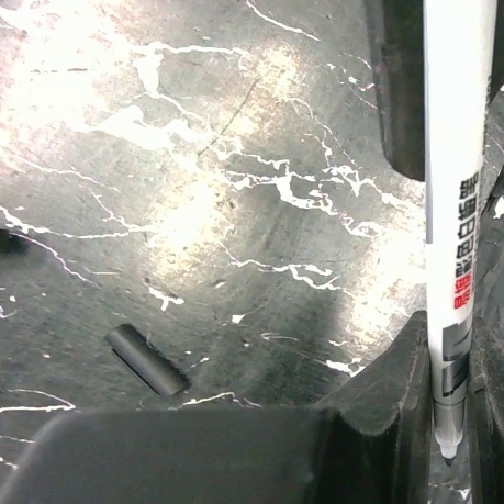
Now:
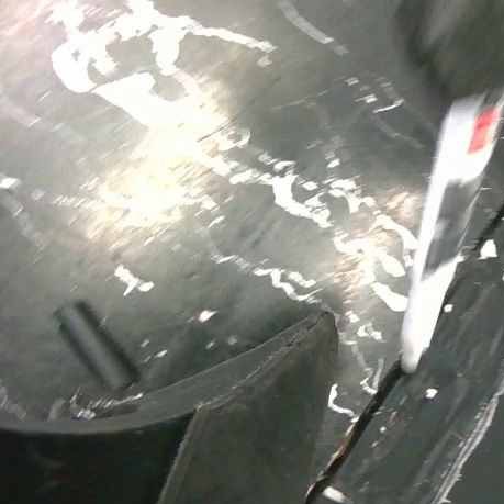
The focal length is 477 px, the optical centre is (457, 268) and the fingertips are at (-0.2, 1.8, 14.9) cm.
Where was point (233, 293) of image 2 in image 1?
[257, 294]
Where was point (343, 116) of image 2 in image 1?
[325, 104]
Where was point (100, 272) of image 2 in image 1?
[136, 295]
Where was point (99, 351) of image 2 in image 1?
[150, 366]
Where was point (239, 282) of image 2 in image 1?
[261, 282]
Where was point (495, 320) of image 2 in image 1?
out of view
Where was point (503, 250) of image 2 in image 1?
out of view
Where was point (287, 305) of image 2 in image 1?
[310, 297]
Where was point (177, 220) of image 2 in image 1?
[193, 235]
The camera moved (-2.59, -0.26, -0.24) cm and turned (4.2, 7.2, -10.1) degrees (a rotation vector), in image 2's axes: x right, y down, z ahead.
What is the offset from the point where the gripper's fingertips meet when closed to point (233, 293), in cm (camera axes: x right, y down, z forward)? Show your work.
Match in image 1: (257, 294)
Lens distortion: small
Without the rotation = (257, 294) rotated by (-4.2, -7.2, 10.1) degrees = (177, 288)
Disparity in x = 177 - 233 = -56 px
Pixels from centre = 177 - 457 = -280 px
Depth = (focal length * move right - pixels from centre * move ahead) / disparity = (477 * (-2.59) - (-280) * (-0.24)) / (-56) = (-1235.43 - 67.2) / (-56) = -1302.63 / (-56) = 23.3 cm
Right of the camera = (x - centre x) * depth / focal length = (233 - 457) * 23.3 / 477 = -10.9 cm
Down from the camera = (y - centre y) * depth / focal length = (293 - 268) * 23.3 / 477 = 1.2 cm
Offset = (right, down, depth) - fingertips = (-10.9, 1.2, 23.3) - (-0.2, 1.8, 14.9) = (-10.7, -0.6, 8.4) cm
If I closed now, would that point be between the fingertips? no
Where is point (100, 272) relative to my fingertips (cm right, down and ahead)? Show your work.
Match in image 1: (136, 295)
Lens distortion: small
Without the rotation = (136, 295) rotated by (-4.2, -7.2, 10.1) degrees = (37, 266)
Disparity in x = 37 - 100 = -63 px
Pixels from centre = 37 - 457 = -420 px
Depth = (focal length * move right - pixels from centre * move ahead) / disparity = (477 * (-2.59) - (-420) * (-0.24)) / (-63) = (-1235.43 - 100.8) / (-63) = -1336.23 / (-63) = 21.2 cm
Right of the camera ~ -16.1 cm
Down from the camera ~ 0.2 cm
Offset = (right, down, depth) - fingertips = (-16.1, 0.2, 21.2) - (-0.2, 1.8, 14.9) = (-15.9, -1.6, 6.3) cm
If I closed now, would that point be between the fingertips? no
